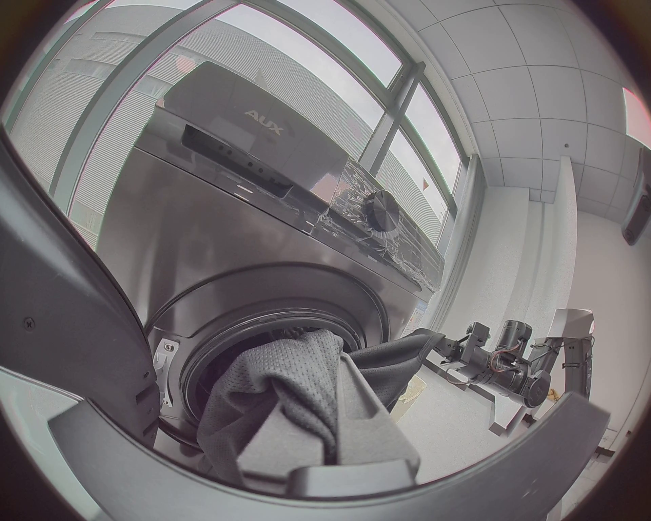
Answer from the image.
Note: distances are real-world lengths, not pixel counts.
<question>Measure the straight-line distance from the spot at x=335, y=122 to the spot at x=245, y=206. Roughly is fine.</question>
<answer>46 in</answer>
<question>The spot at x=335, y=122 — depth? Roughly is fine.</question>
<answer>38 in</answer>
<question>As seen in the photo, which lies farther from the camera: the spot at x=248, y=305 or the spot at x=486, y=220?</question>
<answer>the spot at x=486, y=220</answer>
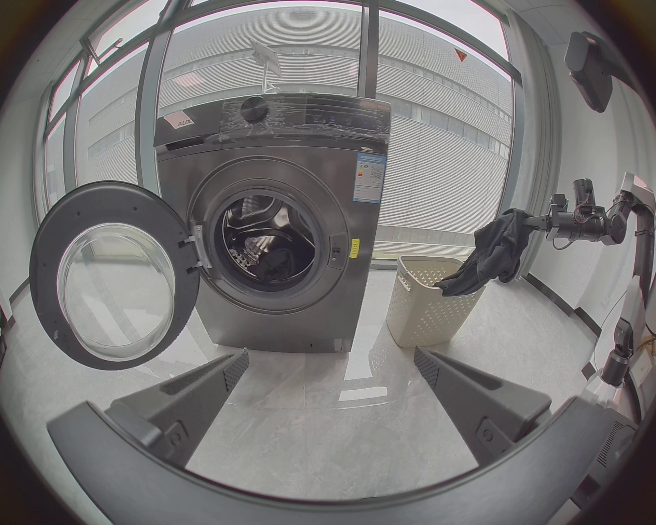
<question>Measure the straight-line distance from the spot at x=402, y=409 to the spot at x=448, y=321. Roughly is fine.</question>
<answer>16 in</answer>
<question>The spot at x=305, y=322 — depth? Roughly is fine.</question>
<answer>23 in</answer>
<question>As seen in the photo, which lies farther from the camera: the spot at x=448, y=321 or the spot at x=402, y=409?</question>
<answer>the spot at x=448, y=321</answer>
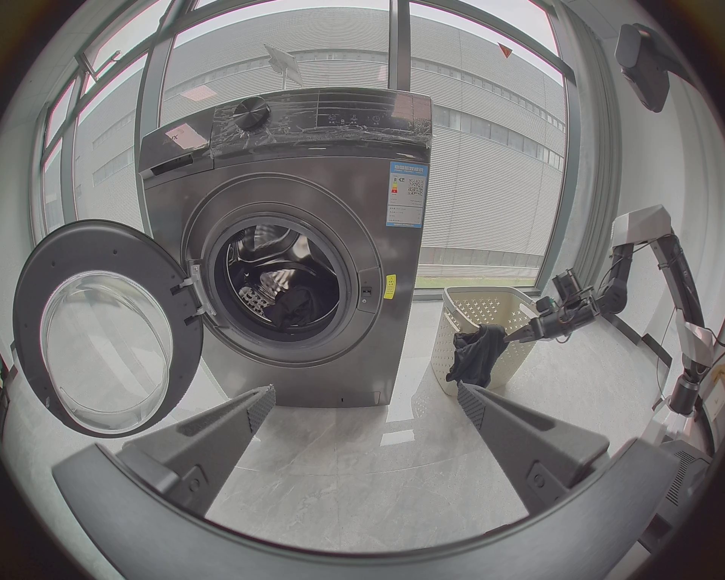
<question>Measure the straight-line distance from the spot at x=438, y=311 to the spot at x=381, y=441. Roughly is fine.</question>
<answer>33 in</answer>
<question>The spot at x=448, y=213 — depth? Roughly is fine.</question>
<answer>42 in</answer>
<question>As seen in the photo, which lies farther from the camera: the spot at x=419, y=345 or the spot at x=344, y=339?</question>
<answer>the spot at x=419, y=345</answer>
